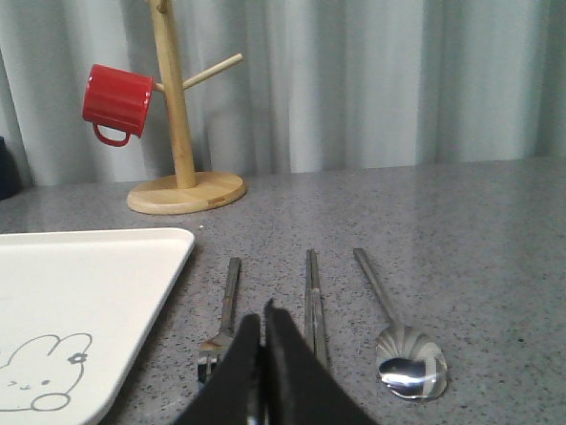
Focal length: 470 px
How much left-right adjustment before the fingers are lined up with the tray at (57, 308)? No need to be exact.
15 centimeters left.

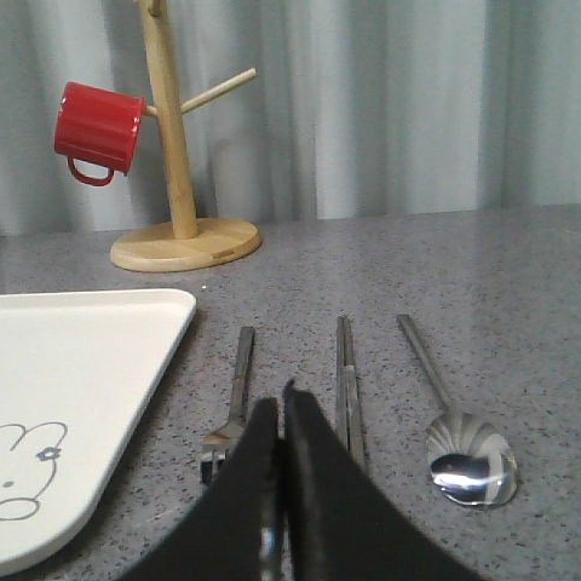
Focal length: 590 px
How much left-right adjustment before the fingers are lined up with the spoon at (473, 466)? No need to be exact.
8 centimeters right.

